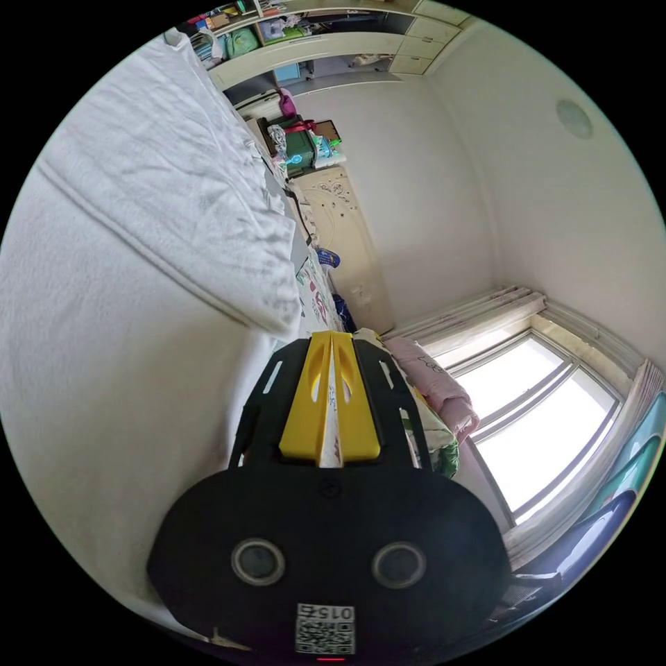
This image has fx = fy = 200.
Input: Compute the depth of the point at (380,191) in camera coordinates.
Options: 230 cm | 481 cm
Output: 230 cm
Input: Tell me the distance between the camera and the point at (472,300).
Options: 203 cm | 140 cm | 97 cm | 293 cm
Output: 293 cm
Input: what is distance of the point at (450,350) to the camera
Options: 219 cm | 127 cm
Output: 219 cm
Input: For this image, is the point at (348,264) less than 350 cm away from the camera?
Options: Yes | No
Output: Yes
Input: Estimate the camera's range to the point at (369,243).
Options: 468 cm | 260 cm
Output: 260 cm
